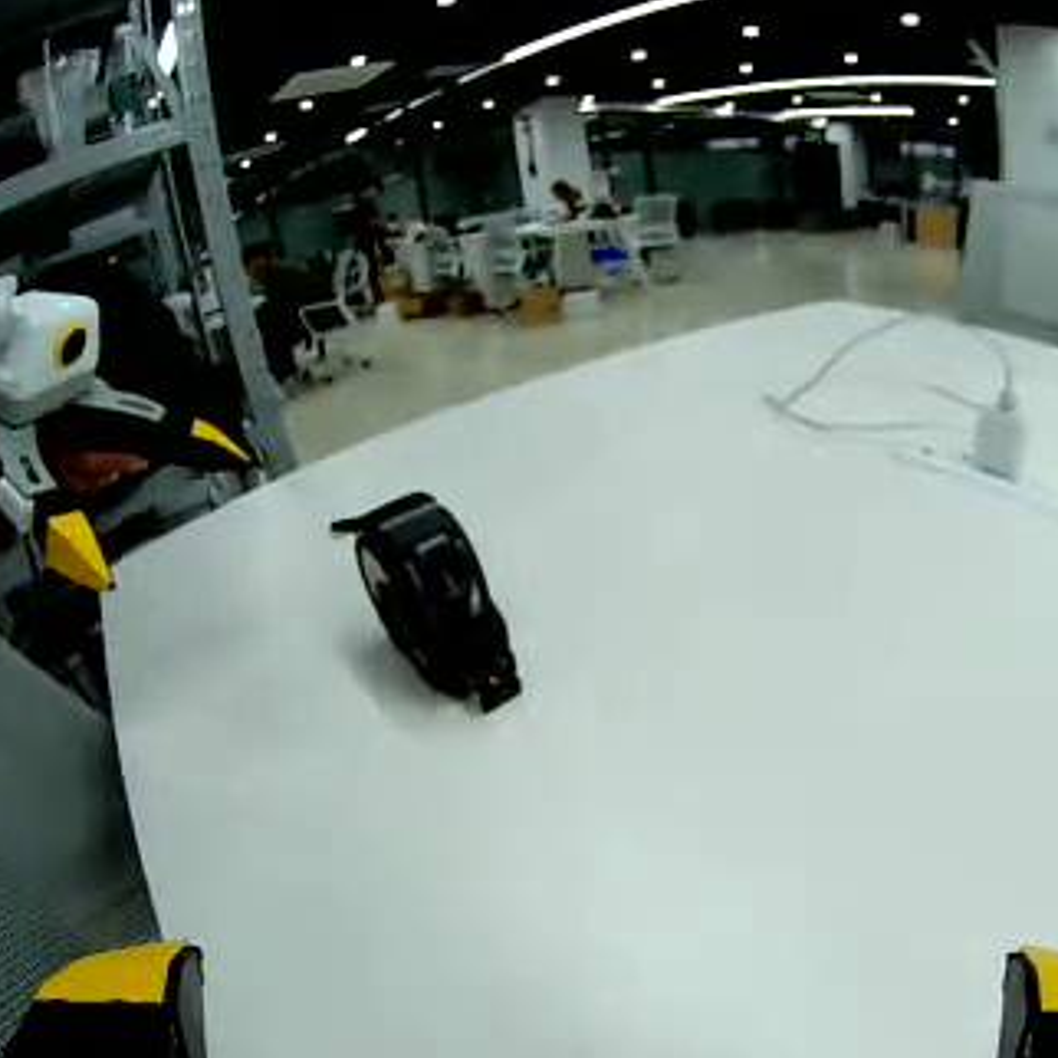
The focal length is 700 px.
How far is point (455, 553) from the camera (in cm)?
31.5
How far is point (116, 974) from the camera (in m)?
0.08
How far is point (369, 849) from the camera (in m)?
0.26
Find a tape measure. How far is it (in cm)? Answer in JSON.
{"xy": [435, 589], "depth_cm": 31.3}
